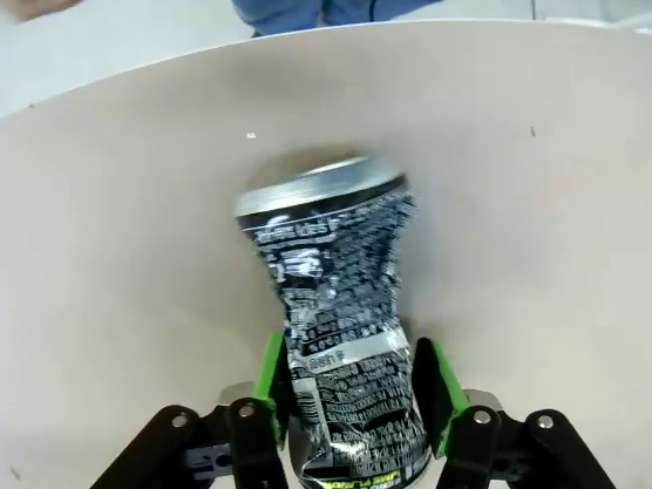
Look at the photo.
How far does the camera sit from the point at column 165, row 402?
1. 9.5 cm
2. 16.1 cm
2
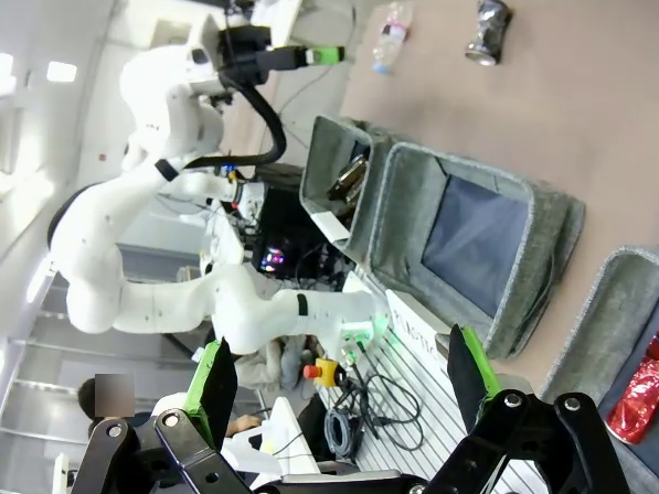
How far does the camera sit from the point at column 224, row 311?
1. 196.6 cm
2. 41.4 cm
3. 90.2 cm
3
